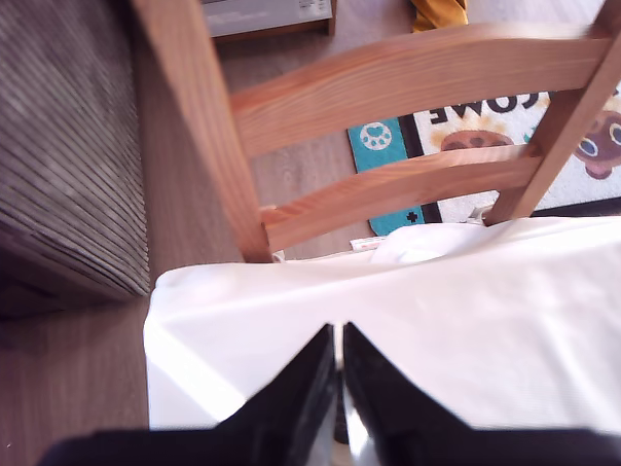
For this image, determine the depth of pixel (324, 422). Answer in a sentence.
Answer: Pixel (324, 422) is at a depth of 10.7 cm.
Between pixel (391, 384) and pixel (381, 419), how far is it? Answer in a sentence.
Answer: distance from pixel (381, 419) to pixel (391, 384) is roughly 1.3 cm
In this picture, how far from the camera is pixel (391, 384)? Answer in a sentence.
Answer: The picture puts pixel (391, 384) at a depth of 9.4 cm.
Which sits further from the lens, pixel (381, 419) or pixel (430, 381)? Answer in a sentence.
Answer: Comparing pixel (381, 419) and pixel (430, 381), the more distant object is pixel (430, 381).
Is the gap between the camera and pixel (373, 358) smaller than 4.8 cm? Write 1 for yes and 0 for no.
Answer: 0
